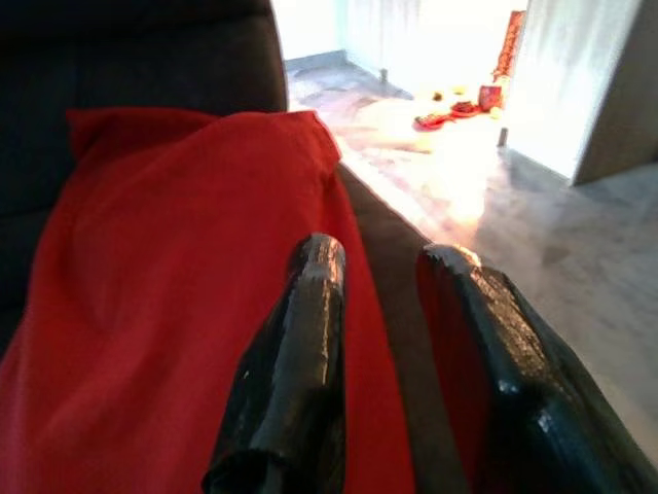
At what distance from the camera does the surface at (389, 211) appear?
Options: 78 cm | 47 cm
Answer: 47 cm
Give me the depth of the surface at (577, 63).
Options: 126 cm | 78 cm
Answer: 126 cm
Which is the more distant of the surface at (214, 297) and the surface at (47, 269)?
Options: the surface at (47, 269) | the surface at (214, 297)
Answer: the surface at (47, 269)
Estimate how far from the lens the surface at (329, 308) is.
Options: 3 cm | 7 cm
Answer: 7 cm
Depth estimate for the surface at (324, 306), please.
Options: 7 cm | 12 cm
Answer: 7 cm
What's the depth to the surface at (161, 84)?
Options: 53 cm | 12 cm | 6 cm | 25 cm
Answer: 53 cm
